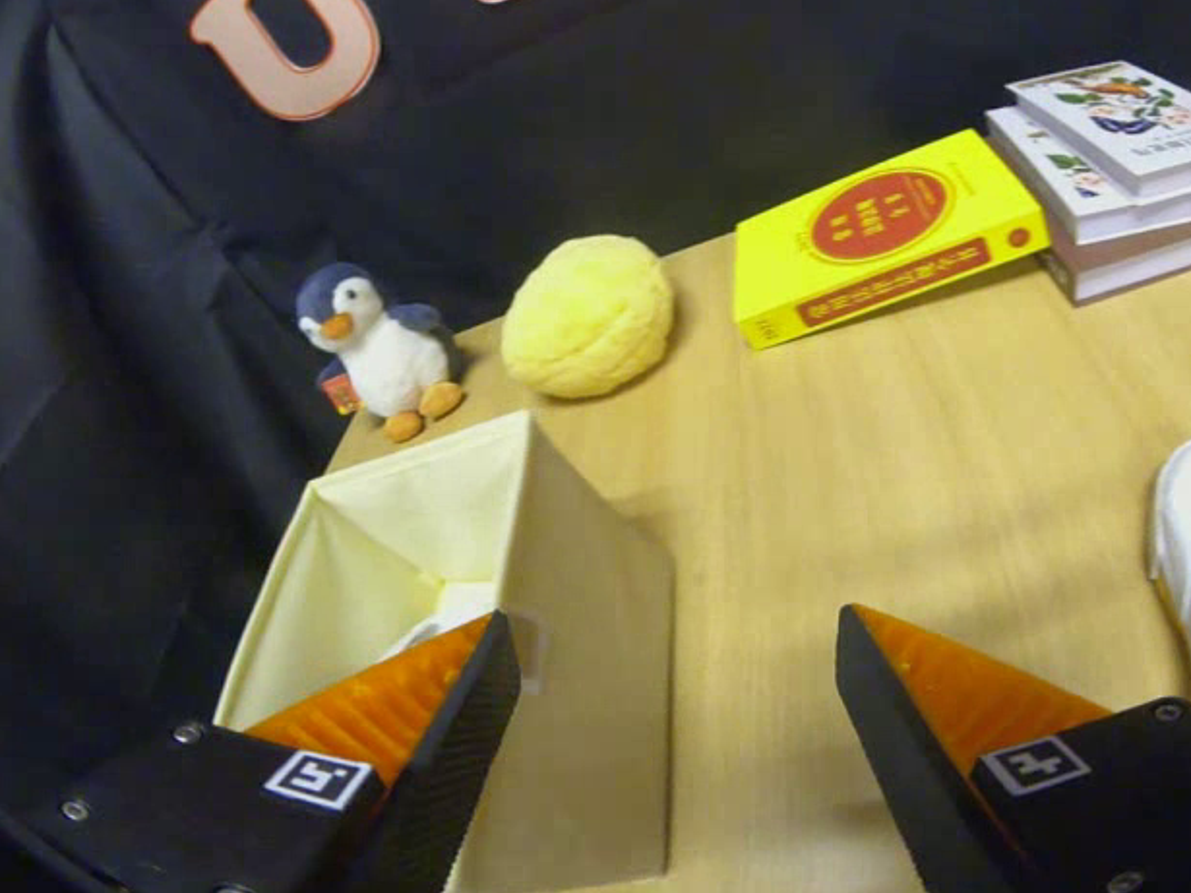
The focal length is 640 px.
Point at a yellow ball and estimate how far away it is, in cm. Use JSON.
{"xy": [589, 314], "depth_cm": 51.4}
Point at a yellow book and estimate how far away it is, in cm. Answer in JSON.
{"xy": [889, 233], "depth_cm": 47.6}
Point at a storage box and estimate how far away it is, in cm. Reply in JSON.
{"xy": [570, 611], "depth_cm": 26.0}
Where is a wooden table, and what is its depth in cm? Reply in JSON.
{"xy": [957, 456], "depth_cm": 36.1}
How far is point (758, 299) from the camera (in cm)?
51.0
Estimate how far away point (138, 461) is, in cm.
73.9
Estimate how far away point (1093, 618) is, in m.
0.242
